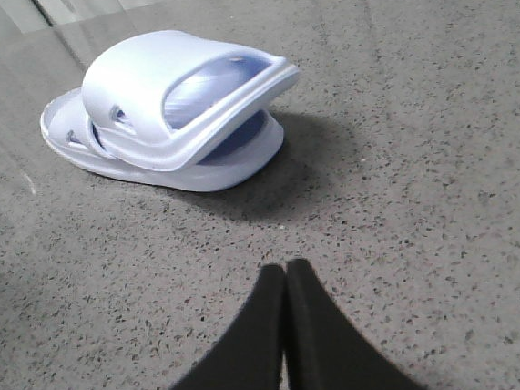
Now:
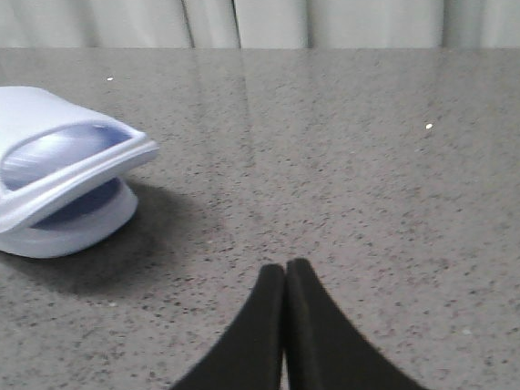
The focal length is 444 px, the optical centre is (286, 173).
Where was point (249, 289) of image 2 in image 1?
[417, 203]
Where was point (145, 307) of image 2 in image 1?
[312, 227]
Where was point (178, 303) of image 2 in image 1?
[344, 222]
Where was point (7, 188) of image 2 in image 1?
[173, 127]
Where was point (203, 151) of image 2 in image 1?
[338, 71]
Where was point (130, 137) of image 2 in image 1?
[270, 63]
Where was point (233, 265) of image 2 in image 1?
[394, 181]
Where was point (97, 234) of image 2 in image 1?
[255, 164]
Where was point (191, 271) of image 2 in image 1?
[351, 190]
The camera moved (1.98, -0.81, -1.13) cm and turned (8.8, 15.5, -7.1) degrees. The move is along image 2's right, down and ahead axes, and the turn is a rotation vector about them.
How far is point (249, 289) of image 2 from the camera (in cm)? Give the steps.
Same point in image 1: (417, 203)
Lens distortion: small
Without the rotation = (417, 203) rotated by (-8.8, -15.5, 7.1) degrees = (286, 279)
Parallax in x = 286 - 249 = 37 px
Pixels from centre = 286 - 286 = 0 px
Depth = (focal length * move right - pixels from centre * move ahead) / parallax = (444 * 1.98 - 0 * (-1.13)) / 37 = (879.12 - 0) / 37 = 879.12 / 37 = 23.8 cm
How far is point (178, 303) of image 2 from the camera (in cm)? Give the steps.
Same point in image 1: (344, 222)
Lens distortion: small
Without the rotation = (344, 222) rotated by (-8.8, -15.5, 7.1) degrees = (212, 293)
Parallax in x = 212 - 178 = 34 px
Pixels from centre = 212 - 286 = -74 px
Depth = (focal length * move right - pixels from centre * move ahead) / parallax = (444 * 1.98 - (-74) * (-1.13)) / 34 = (879.12 - 83.62) / 34 = 795.5 / 34 = 23.4 cm
